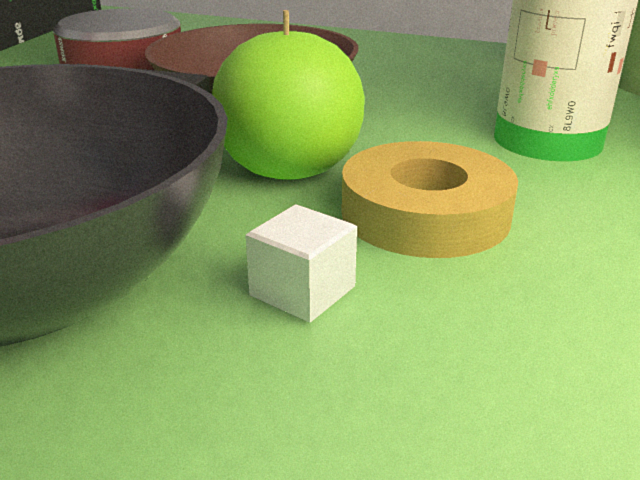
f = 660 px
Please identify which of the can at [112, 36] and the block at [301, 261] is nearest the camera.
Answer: the block
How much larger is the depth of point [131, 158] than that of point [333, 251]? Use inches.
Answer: 2.4 in
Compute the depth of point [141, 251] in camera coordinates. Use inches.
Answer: 7.2 in
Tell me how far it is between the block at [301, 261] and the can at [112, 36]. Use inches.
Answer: 11.3 in
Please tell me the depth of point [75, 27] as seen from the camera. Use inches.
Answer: 17.1 in
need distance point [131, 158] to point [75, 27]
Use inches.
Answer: 8.3 in
